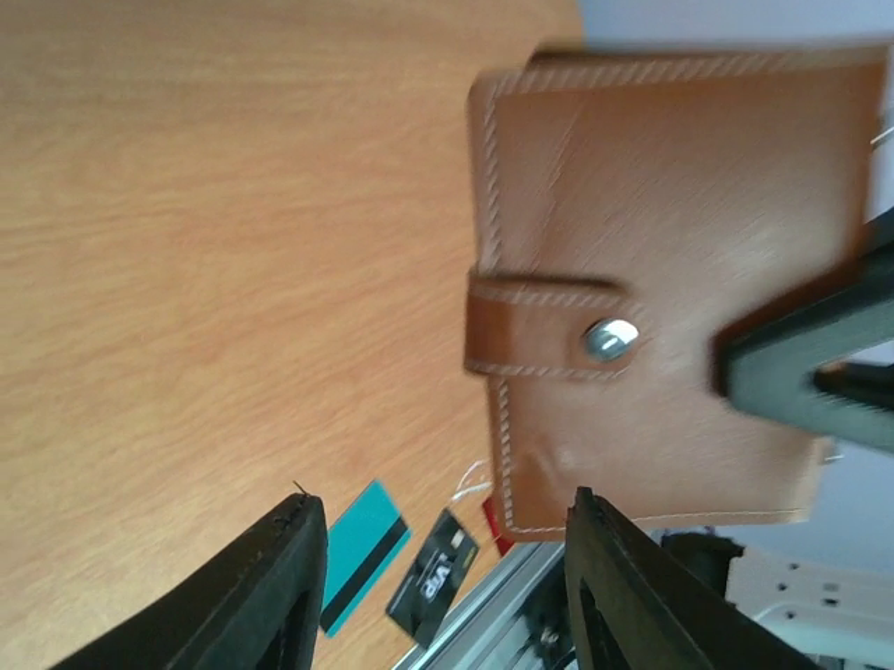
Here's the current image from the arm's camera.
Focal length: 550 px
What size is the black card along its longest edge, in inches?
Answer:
3.2
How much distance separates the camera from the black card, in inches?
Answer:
15.1
